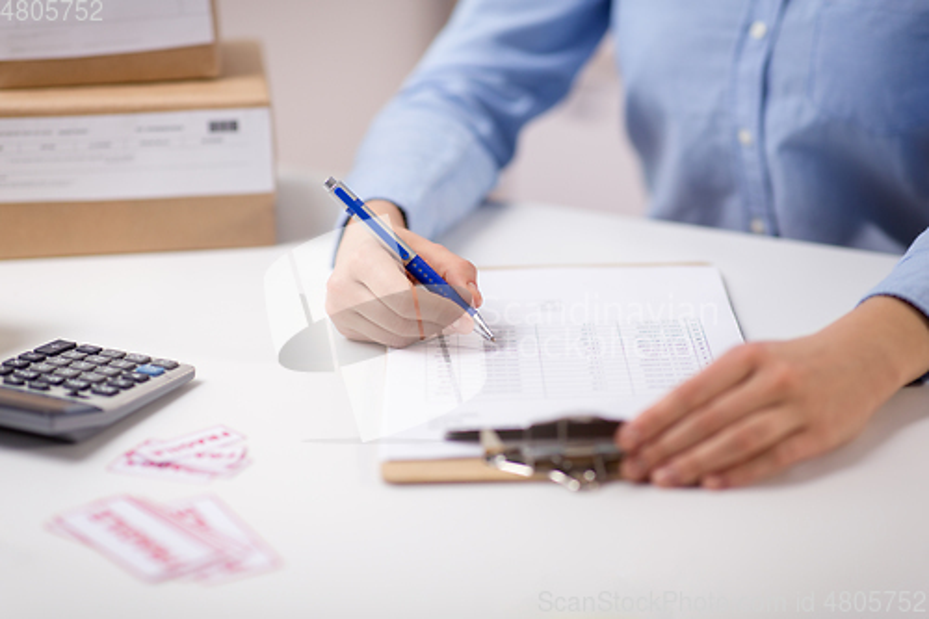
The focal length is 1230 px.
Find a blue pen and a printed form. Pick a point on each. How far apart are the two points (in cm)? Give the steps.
Blue pen: pixel (405, 253), depth ≈ 74.5 cm
Printed form: pixel (558, 352), depth ≈ 71.5 cm
Difference in the image plane ≈ 10.7 cm
Depth difference = 74.5 − 71.5 = 3.0 cm
Distance = √(difference in the image plane² + depth difference²) = √(10.7² + 3.0²) = 11.1 cm
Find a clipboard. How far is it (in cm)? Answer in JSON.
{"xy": [534, 445], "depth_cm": 63.5}
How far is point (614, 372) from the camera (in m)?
0.69
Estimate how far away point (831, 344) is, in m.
0.67
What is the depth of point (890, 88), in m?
0.91
